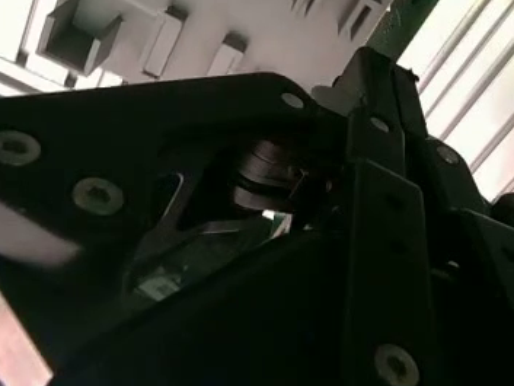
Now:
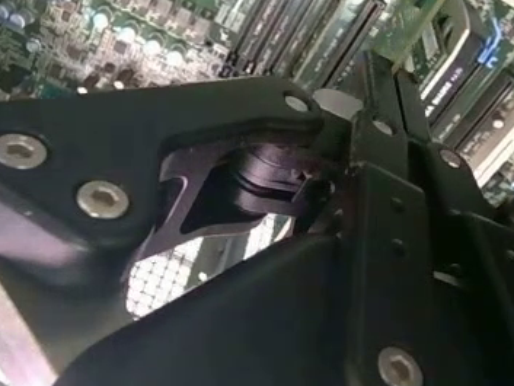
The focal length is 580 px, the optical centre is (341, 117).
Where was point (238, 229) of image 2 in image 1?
on the gripper
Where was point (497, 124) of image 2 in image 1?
out of view
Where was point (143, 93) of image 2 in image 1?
on the gripper
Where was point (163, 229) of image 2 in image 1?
on the gripper
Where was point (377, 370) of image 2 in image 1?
on the gripper
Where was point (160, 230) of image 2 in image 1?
on the gripper
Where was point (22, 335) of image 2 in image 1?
on the gripper
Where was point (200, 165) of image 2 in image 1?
on the gripper
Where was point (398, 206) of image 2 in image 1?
on the gripper
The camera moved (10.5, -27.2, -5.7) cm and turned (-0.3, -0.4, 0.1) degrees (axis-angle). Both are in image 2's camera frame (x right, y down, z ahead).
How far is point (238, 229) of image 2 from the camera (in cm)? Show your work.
Match in image 1: it moves with the camera, so can't triangulate
Depth ≈ 11.0 cm
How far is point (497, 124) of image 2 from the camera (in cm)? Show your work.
Match in image 1: out of view, so can't triangulate
Depth ≈ 30.9 cm
